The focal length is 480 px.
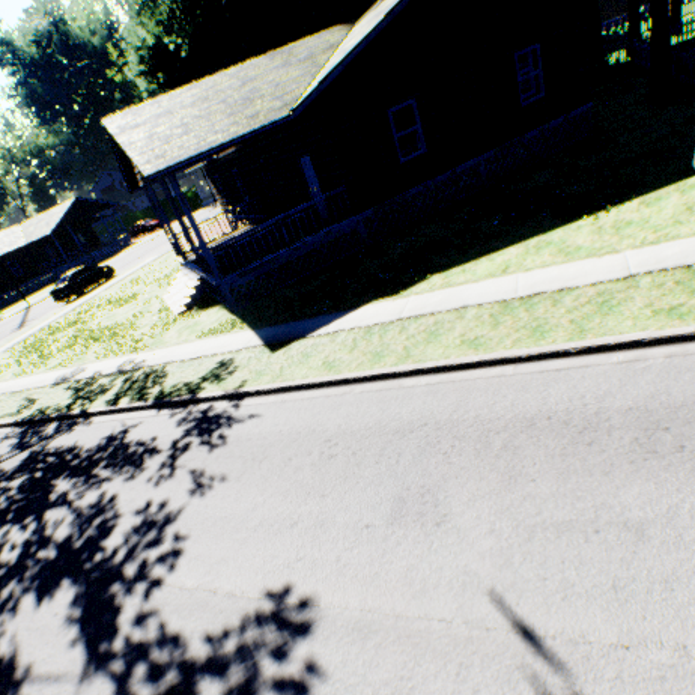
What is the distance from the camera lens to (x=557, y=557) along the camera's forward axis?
4399 millimetres

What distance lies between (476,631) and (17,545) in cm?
750

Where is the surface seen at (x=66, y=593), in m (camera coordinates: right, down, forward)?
(-3.82, 3.35, 5.90)

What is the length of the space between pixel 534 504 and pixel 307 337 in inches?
272

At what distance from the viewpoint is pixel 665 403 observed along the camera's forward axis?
228 inches

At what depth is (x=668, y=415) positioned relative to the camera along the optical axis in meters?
5.61

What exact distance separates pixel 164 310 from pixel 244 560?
1544 cm

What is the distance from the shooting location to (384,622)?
4.27 m

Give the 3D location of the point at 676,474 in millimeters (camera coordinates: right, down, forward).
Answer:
(3160, 1264, 4864)

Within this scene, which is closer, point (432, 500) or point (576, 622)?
point (576, 622)

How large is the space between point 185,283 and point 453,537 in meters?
15.9

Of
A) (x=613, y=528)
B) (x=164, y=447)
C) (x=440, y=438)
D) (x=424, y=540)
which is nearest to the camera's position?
(x=613, y=528)

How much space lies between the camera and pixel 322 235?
15.9 m

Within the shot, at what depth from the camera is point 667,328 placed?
22.7ft

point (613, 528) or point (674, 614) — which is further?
point (613, 528)

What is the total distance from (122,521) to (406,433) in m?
4.60

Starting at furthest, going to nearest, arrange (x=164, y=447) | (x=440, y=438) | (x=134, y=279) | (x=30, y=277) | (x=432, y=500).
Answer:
(x=30, y=277) > (x=134, y=279) > (x=164, y=447) > (x=440, y=438) > (x=432, y=500)

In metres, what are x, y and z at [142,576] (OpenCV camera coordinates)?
(-2.68, 2.99, 5.76)

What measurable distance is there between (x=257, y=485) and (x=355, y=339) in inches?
164

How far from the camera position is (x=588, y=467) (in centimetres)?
527

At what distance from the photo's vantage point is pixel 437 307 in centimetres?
1012

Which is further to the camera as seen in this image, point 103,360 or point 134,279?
point 134,279

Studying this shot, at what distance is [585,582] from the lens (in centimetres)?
411
